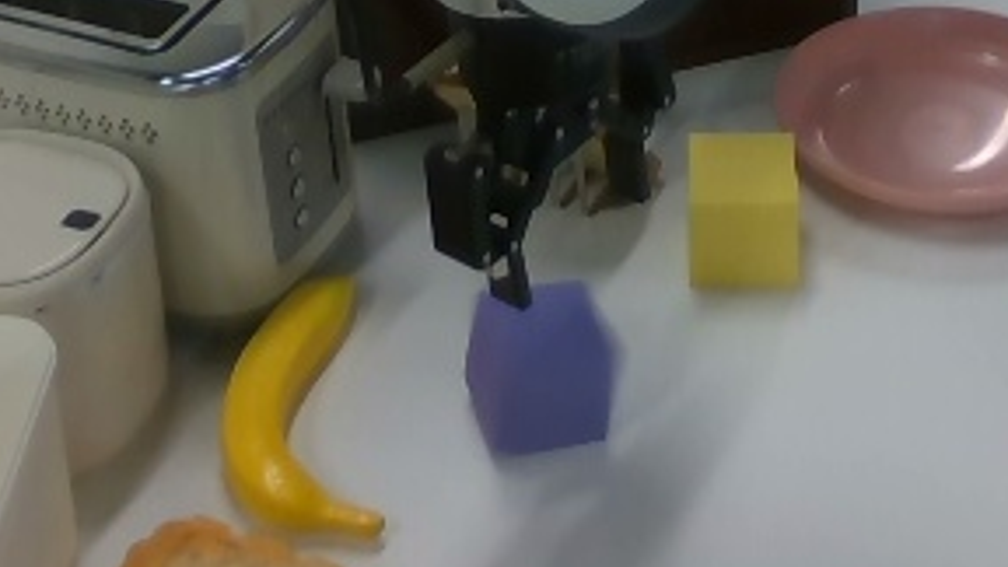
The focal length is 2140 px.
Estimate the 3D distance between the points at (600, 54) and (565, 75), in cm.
2.0
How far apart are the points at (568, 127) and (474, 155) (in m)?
0.049
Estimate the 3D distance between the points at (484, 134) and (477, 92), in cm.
2.2
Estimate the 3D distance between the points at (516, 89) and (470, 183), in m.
0.047
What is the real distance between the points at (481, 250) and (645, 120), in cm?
11.9
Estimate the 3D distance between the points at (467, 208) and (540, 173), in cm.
4.3
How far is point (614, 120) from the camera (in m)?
1.001
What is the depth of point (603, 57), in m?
0.945
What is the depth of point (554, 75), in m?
0.933
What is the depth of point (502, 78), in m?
0.937
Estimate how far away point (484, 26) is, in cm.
92.8
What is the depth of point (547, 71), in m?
0.931
